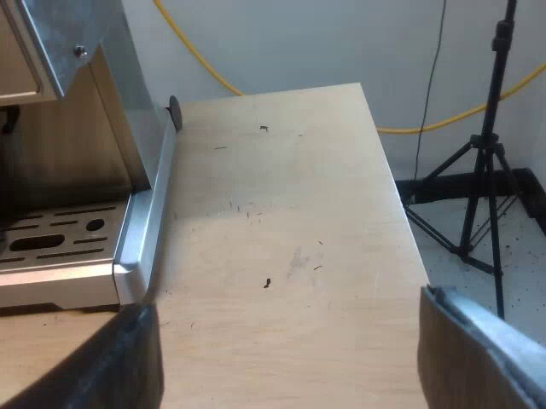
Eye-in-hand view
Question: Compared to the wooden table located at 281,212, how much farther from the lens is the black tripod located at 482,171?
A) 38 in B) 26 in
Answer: B

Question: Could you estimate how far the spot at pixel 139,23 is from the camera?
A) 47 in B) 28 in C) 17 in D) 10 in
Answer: A

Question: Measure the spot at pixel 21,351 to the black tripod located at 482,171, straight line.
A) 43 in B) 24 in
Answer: A

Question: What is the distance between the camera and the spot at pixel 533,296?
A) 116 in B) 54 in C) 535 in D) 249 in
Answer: B

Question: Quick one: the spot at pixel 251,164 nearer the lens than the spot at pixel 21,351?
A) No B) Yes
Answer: A

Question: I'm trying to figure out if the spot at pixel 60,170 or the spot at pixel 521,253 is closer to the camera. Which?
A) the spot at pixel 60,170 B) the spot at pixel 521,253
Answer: A

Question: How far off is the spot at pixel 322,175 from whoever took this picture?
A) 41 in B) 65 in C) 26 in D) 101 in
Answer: C

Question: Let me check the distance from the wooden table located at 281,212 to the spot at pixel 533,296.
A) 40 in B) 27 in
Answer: A

